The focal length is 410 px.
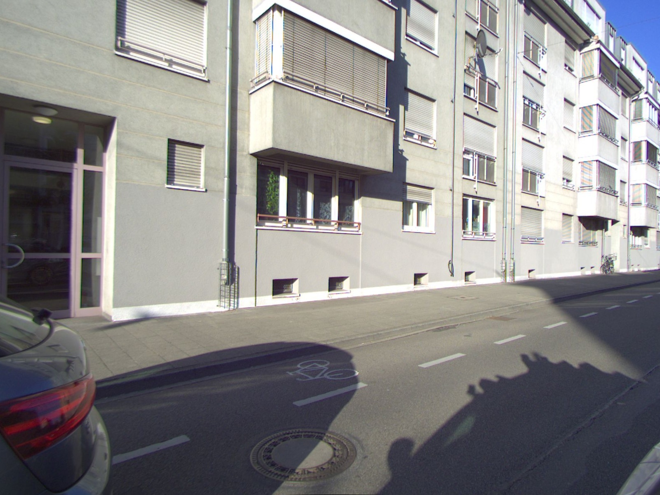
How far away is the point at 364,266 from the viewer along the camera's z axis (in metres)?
10.8

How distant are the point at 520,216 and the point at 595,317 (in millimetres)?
8581

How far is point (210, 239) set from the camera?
806 cm

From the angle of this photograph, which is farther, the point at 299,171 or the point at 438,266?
the point at 438,266

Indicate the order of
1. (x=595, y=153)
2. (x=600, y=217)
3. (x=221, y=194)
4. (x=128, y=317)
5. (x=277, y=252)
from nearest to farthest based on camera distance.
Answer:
(x=128, y=317) < (x=221, y=194) < (x=277, y=252) < (x=595, y=153) < (x=600, y=217)

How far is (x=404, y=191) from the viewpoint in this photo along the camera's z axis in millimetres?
11977

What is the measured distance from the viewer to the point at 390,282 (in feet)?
37.5

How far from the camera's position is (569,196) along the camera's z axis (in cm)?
1978

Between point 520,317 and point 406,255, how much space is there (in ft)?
12.6

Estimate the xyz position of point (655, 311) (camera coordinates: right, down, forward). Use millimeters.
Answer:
(7684, 1454, 9552)

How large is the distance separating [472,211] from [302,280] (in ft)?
25.3

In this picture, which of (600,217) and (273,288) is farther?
(600,217)

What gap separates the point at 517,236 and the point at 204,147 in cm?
1314

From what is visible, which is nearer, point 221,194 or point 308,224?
point 221,194

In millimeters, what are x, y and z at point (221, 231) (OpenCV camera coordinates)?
(-2158, -302, 8175)

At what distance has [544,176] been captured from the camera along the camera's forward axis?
59.6 feet

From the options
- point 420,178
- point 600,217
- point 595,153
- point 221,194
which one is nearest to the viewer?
point 221,194

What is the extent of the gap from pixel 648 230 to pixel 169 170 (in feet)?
114

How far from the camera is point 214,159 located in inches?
317

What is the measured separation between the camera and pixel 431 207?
1289cm

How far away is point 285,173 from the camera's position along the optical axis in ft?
30.2

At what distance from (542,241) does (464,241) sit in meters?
6.27

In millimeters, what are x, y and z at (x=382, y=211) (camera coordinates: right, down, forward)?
(1433, -948, 11201)
